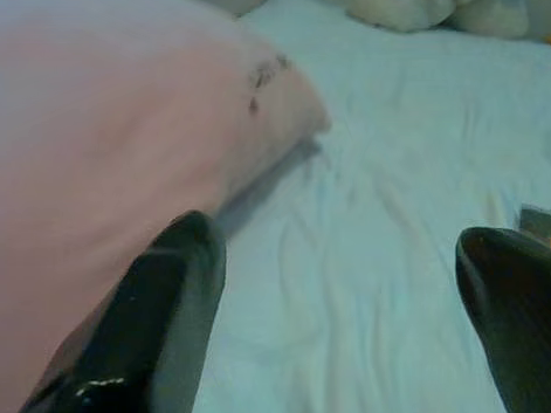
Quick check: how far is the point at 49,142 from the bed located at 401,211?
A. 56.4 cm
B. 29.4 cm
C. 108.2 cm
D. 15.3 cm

B. 29.4 cm

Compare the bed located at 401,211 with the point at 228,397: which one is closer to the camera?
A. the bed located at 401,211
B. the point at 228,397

B. the point at 228,397

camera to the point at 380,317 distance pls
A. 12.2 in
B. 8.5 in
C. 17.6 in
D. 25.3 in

A. 12.2 in

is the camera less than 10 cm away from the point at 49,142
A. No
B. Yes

A. No

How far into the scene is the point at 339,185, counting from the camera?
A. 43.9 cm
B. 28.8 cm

A. 43.9 cm

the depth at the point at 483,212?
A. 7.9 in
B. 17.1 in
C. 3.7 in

B. 17.1 in

